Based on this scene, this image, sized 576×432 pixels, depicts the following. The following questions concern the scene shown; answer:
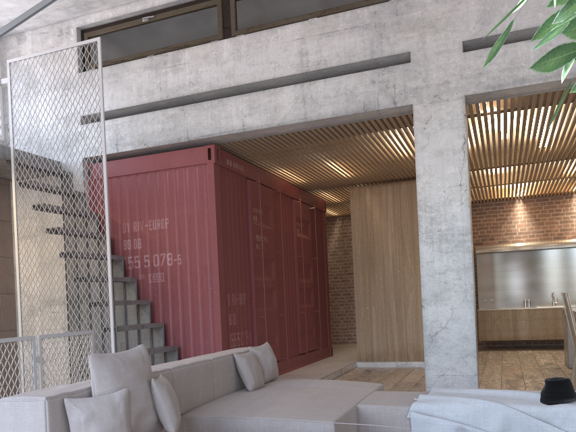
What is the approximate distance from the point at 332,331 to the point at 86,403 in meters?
11.9

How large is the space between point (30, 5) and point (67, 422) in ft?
21.3

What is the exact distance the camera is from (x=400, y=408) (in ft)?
13.6

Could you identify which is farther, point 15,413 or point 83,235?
point 83,235

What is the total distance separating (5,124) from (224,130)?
3449 millimetres

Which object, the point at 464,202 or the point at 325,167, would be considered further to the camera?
the point at 325,167

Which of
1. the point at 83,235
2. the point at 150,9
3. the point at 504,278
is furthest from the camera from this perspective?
the point at 504,278

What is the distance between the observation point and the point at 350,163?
9147mm

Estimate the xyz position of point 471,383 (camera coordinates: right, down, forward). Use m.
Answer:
(1.89, 1.71, 5.97)

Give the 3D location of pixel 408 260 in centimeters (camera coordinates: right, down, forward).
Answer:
(207, 76, 1022)

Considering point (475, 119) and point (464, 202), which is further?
point (475, 119)

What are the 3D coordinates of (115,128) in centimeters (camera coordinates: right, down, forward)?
(-224, -112, 785)

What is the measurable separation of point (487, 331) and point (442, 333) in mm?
6835

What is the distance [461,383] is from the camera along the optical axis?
6004mm

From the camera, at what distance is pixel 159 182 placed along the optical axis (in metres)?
7.67

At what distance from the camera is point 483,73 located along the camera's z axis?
6338 millimetres

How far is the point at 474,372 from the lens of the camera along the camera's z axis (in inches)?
235

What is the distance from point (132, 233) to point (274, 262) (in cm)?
228

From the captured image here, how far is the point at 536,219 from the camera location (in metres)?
13.3

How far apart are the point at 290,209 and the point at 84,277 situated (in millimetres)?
4202

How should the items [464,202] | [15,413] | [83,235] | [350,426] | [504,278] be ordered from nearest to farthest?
1. [15,413]
2. [350,426]
3. [464,202]
4. [83,235]
5. [504,278]

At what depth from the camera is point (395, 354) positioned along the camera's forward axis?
10.1m

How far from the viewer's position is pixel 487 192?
12.4 meters
